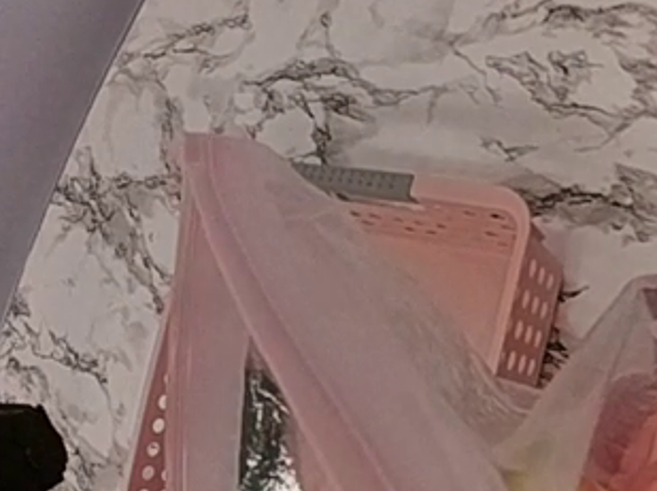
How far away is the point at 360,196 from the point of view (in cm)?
38.2

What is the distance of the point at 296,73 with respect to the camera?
21.22 inches

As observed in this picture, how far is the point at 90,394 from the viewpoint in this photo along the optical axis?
57.8cm

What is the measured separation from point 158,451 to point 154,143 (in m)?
0.286

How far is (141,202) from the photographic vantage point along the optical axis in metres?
0.601

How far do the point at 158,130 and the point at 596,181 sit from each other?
1.245 ft

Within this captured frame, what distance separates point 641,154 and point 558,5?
0.390 ft

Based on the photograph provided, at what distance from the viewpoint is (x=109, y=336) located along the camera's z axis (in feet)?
1.907

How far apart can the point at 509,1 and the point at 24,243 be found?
537 millimetres

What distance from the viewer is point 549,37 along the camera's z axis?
0.426 metres

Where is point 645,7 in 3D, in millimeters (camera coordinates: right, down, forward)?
(185, -145, 394)

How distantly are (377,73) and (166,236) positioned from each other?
0.209 metres

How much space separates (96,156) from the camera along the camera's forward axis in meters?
0.661

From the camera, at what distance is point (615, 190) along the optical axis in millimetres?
376

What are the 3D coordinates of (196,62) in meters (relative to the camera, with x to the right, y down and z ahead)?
(-0.115, -0.155, 0.613)

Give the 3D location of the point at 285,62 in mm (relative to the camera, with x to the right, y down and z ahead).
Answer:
(-34, -139, 549)

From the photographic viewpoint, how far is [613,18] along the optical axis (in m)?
0.405

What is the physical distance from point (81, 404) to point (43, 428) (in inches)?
18.71
